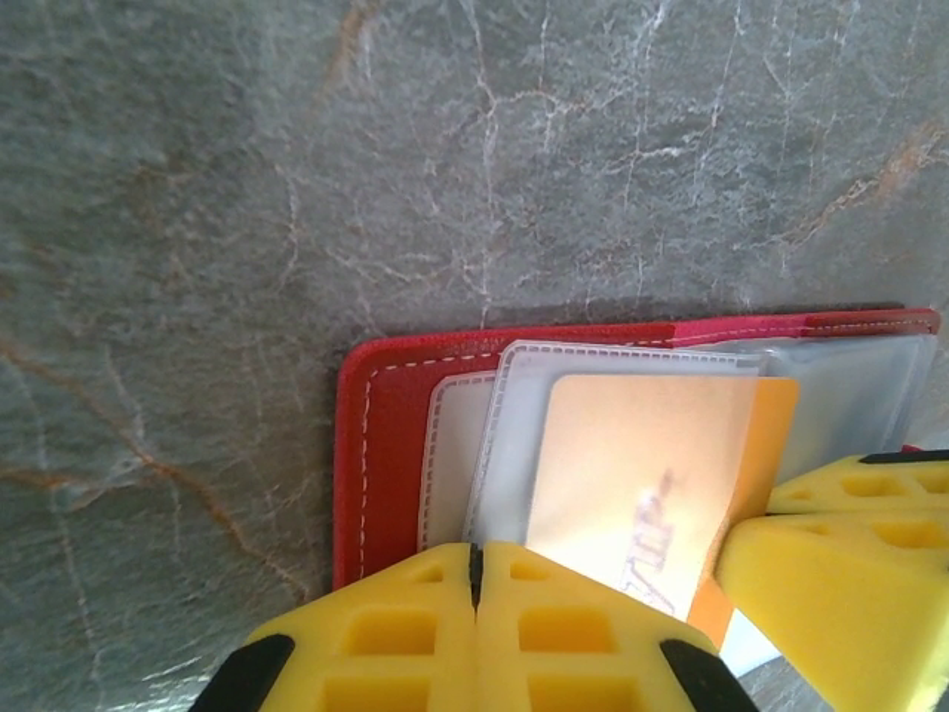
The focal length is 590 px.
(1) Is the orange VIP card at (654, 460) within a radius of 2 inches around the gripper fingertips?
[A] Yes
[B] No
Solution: A
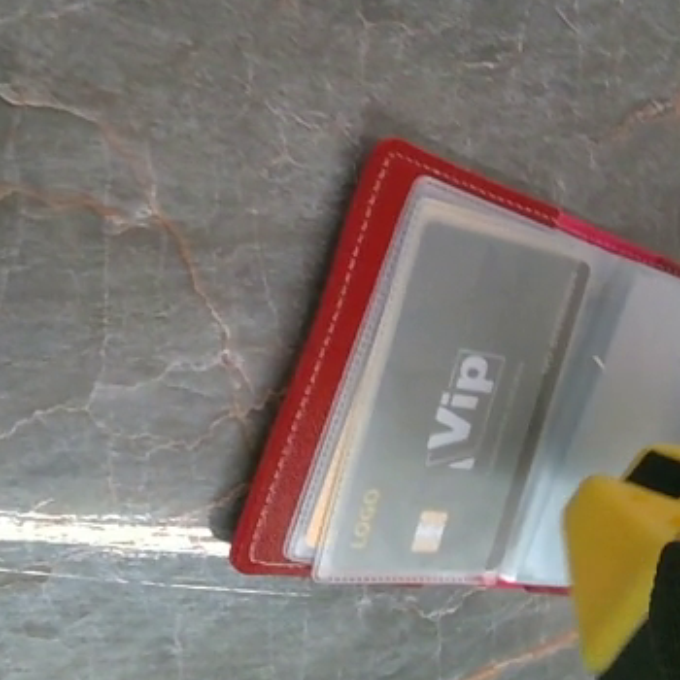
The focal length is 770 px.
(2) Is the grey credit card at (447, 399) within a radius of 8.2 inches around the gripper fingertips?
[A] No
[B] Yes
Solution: B
